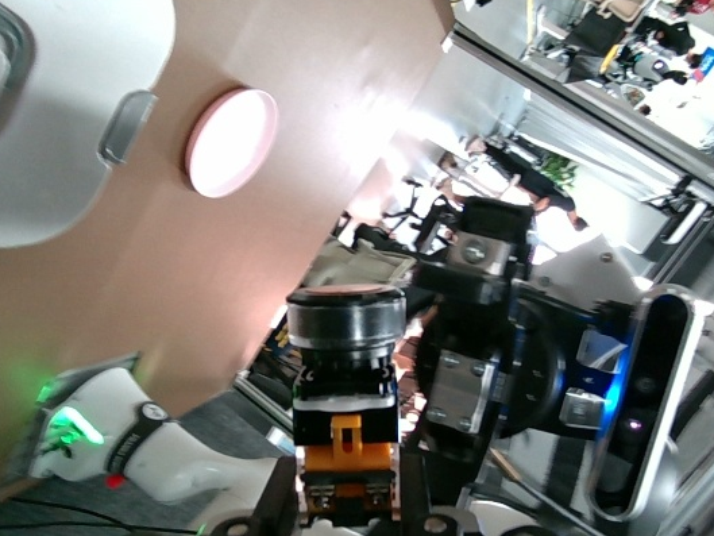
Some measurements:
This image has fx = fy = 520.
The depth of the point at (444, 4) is 126 centimetres.
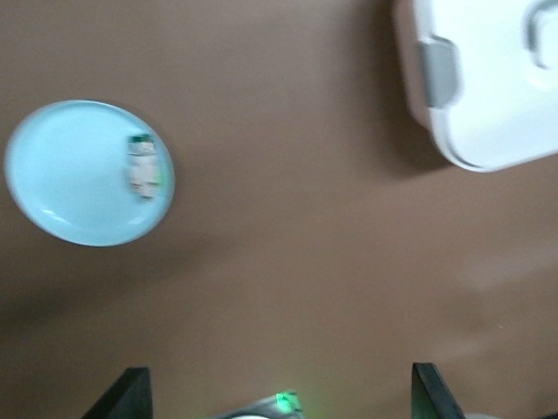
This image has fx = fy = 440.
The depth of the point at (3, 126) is 54 centimetres.
